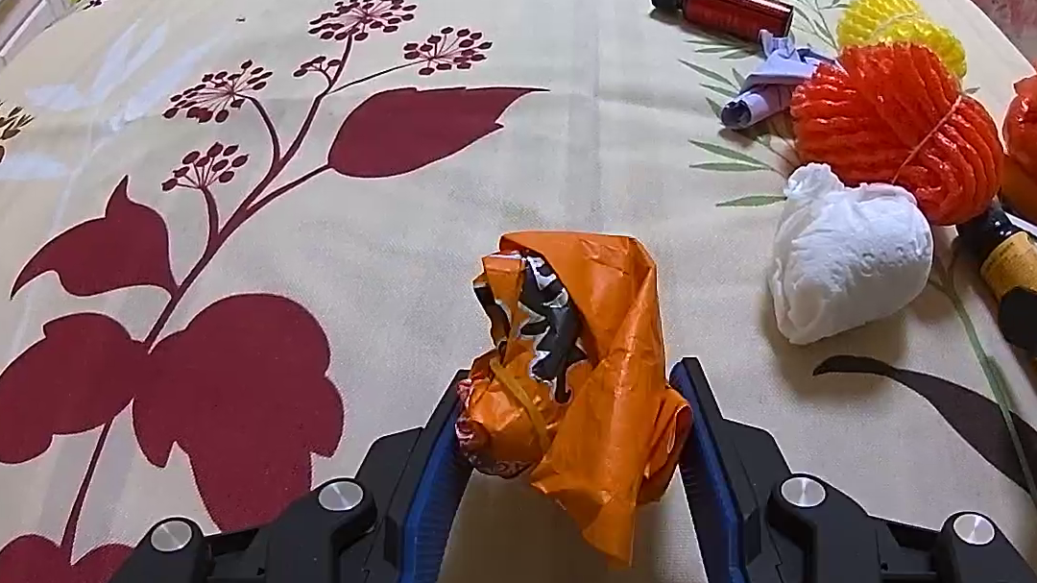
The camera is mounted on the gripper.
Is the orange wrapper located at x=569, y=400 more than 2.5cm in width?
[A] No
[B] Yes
B
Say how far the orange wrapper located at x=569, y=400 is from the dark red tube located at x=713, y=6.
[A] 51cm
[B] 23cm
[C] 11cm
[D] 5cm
B
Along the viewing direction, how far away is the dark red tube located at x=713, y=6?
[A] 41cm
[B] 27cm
B
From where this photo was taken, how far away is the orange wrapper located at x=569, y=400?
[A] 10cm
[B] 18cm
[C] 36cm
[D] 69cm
A
